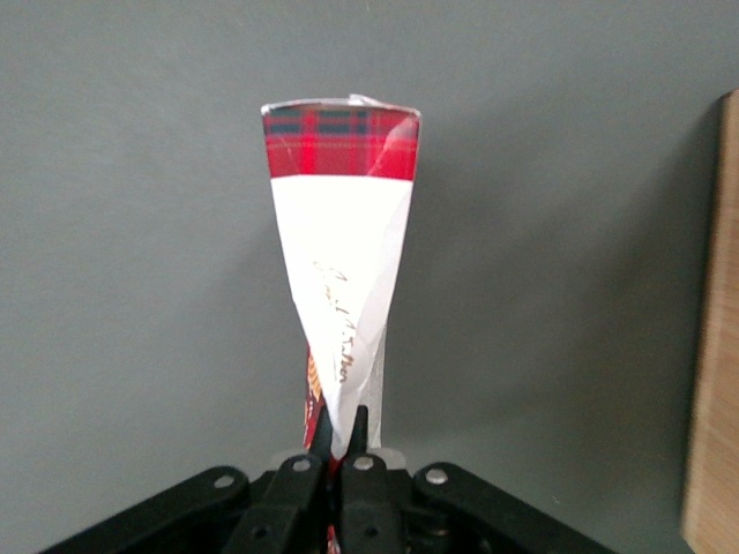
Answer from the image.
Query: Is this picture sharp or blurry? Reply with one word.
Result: Blurry
Query: Judging by depth only, is the spot at pixel (x=64, y=25) nearer to the viewer than the spot at pixel (x=716, y=326)? True or false?
Result: true
Query: If you measured from the camera, would the red cookie box at (x=342, y=277) or the spot at pixel (x=665, y=440) be closer? Tell me briefly.
Result: Pretty sure it's the red cookie box at (x=342, y=277).
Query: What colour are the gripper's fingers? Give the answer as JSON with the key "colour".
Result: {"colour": "black"}
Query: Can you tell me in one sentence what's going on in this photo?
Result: A black gripper is holding a crumpled white and red package with a tartan band and cursive lettering in front of a plain grey surface.
Query: Which one is closer to the lens, the spot at pixel (x=147, y=537) or the spot at pixel (x=25, y=436), in this image? Tell me briefly.
Result: Should be the spot at pixel (x=147, y=537).
Query: How far from the spot at pixel (x=716, y=326) is the red cookie box at (x=342, y=277)? A rough figure will do. Tell me briefly.
Result: roughly 308mm
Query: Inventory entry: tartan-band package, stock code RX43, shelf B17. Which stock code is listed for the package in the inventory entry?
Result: The stock code listed is RX43.
